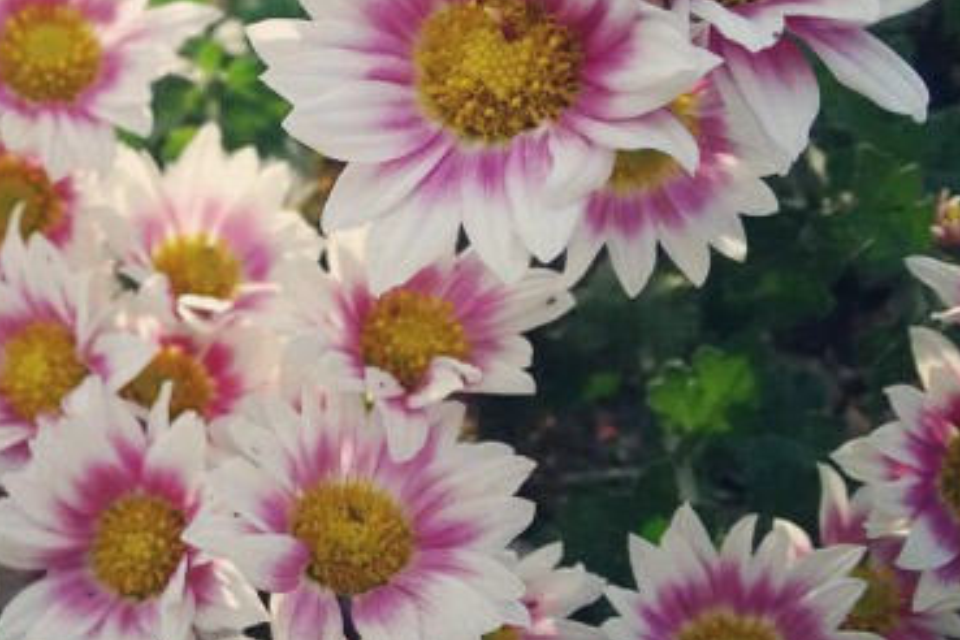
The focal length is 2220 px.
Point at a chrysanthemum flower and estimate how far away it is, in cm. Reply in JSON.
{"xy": [480, 58], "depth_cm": 24.7}
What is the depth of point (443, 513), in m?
0.28
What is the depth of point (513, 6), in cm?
24.8
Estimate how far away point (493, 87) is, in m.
0.25
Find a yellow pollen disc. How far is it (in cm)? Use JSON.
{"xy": [495, 66], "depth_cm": 24.7}
